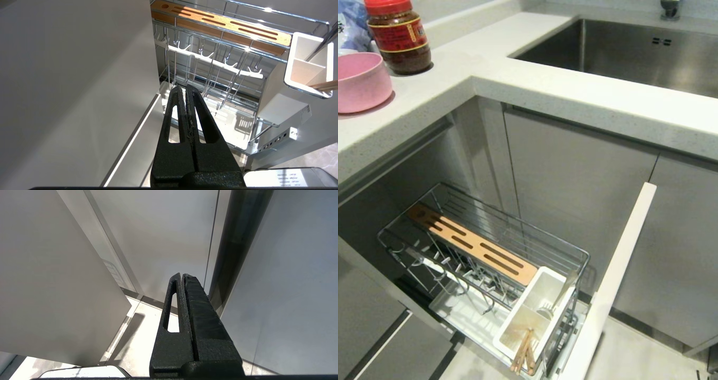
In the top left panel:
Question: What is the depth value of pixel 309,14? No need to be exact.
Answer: 48 cm

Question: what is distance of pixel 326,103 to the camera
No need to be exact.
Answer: 38 cm

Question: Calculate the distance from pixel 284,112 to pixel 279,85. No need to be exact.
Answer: 7 cm

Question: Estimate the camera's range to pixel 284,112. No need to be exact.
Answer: 40 cm

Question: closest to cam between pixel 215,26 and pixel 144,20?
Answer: pixel 144,20

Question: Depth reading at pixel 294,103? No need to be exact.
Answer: 36 cm

